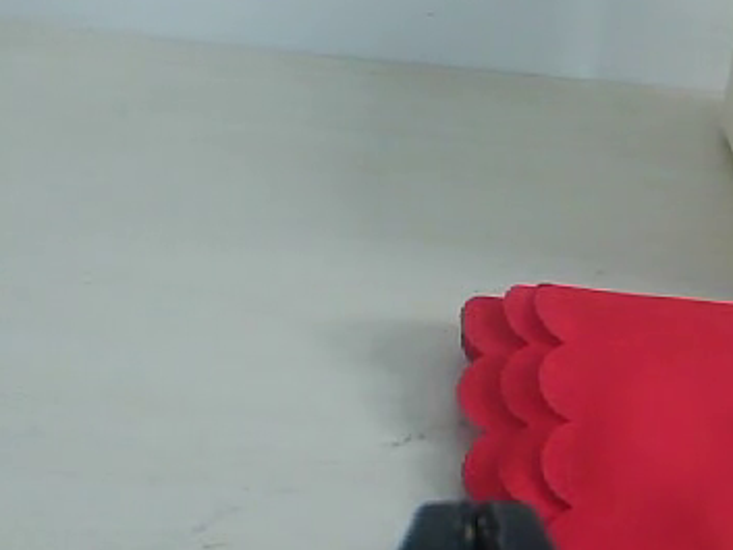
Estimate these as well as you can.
Query: please estimate depth for pixel x=690, y=376
Tell me briefly.
Result: Relative to the camera, pixel x=690, y=376 sits at a depth of 38.4 cm.
Query: Find the distance between pixel x=225, y=272 and pixel x=690, y=376. Tell me briefly.
Result: The distance separating pixel x=225, y=272 and pixel x=690, y=376 is roughly 21.1 cm.
Query: pixel x=71, y=36 vs pixel x=391, y=191, which is further away
Tell me briefly.
Result: Given pixel x=71, y=36 and pixel x=391, y=191, the farther one from the lens is pixel x=71, y=36.
Query: Pixel x=219, y=88 is how far from the camera? Tell me briefly.
Result: The distance from the camera to pixel x=219, y=88 is 63.4 cm.
Query: Which of the two, pixel x=225, y=272 or pixel x=430, y=7, is further from the camera? Tell me briefly.
Result: When pixel x=225, y=272 and pixel x=430, y=7 are compared by camera distance, the farther is pixel x=430, y=7.
